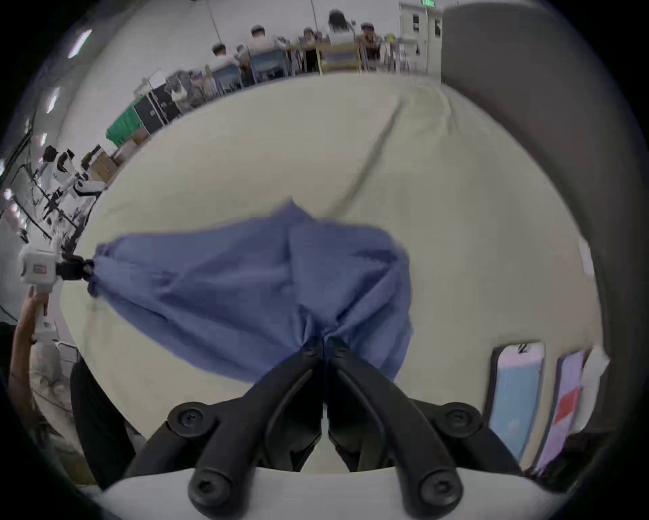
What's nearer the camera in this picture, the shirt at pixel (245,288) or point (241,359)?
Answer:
point (241,359)
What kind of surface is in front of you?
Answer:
A table with a pale cream cover
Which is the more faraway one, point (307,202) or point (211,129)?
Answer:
point (211,129)
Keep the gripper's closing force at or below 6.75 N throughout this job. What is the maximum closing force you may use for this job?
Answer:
6.75 N
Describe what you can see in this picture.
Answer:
A black gripper is at the edge of a crumpled blue cloth on a pale covered table, with another robot arm at the cloth's left end, two phone-like devices at the right, and people seated in the background.
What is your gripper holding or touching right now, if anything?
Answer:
A blue cloth
